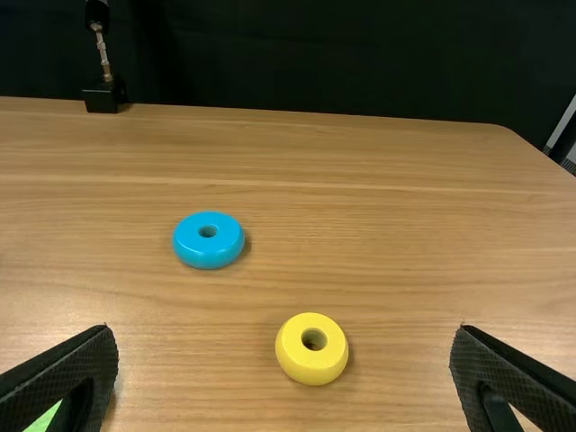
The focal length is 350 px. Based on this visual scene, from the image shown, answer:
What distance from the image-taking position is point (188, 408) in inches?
8.30

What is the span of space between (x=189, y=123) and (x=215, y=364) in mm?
394

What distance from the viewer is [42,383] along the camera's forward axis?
0.223 feet

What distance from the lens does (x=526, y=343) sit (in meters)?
0.267

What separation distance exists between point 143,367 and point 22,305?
111 millimetres

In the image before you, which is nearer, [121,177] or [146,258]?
[146,258]

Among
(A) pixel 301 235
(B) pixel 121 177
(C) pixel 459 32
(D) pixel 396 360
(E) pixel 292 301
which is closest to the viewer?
(D) pixel 396 360

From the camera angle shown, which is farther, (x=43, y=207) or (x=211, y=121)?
(x=211, y=121)

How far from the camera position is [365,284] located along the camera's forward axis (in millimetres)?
302

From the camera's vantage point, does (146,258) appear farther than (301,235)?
No

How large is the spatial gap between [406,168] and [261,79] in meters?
0.352

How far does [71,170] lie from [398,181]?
1.299ft

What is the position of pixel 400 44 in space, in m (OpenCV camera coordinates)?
(0.216, -0.318, 0.636)

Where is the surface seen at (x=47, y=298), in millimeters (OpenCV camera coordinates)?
(-180, 62, 264)

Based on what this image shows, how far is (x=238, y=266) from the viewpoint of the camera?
1.006ft

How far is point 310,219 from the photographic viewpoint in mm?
369

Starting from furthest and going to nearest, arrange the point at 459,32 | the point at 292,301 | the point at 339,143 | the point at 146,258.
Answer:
the point at 459,32 → the point at 339,143 → the point at 146,258 → the point at 292,301

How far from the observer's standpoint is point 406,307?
28.6cm

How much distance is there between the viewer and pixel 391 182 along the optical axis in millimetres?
442

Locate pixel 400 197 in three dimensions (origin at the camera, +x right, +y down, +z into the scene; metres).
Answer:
(0.140, -0.024, 0.414)

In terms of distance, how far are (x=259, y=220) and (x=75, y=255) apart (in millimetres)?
170

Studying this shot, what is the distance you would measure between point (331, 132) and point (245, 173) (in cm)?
18.4

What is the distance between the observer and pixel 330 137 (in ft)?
1.742
